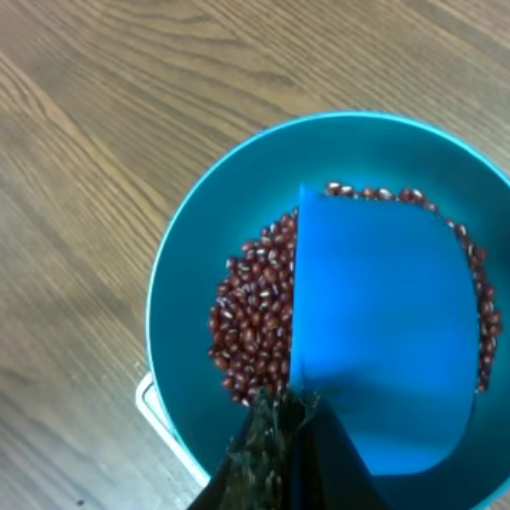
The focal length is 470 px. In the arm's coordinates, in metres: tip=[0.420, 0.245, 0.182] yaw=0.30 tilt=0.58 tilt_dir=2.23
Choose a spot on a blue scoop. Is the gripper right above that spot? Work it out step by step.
Blue scoop: at (386, 302)
Going straight down, the gripper lands at: (376, 343)
Gap right in the picture ≈ 0.016 m
Gap up in the picture ≈ 0.024 m
Picture right, in the arm's axes = (cos(yaw), sin(yaw)) = (cos(0.30), sin(0.30)) = (0.955, 0.296)
Picture up, in the arm's axes = (-sin(yaw), cos(yaw)) = (-0.296, 0.955)
Move = gap right × picture right + gap up × picture up = 0.016 × (0.955, 0.296) + 0.024 × (-0.296, 0.955) = (0.008, 0.028) m
Target = tip + move = (0.420, 0.245) + (0.008, 0.028) = (0.428, 0.273) m
Distance to move = √(0.008² + 0.028²) = 0.029 m
Lined up (within 0.02 m)? 0.029 ≥ 0.02, so no
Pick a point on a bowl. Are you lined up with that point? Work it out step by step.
Bowl: at (360, 149)
Going straight down, the gripper lands at: (376, 343)
Gap right in the picture ≈ -0.001 m
Gap up in the picture ≈ 0.092 m
Picture right, in the arm's axes = (cos(yaw), sin(yaw)) = (cos(0.30), sin(0.30)) = (0.955, 0.296)
Picture up, in the arm's axes = (-sin(yaw), cos(yaw)) = (-0.296, 0.955)
Move = gap right × picture right + gap up × picture up = -0.001 × (0.955, 0.296) + 0.092 × (-0.296, 0.955) = (-0.028, 0.088) m
Target = tip + move = (0.420, 0.245) + (-0.028, 0.088) = (0.392, 0.333) m
Distance to move = √((-0.028)² + 0.088²) = 0.092 m
Lined up (within 0.02 m)? 0.092 ≥ 0.02, so no
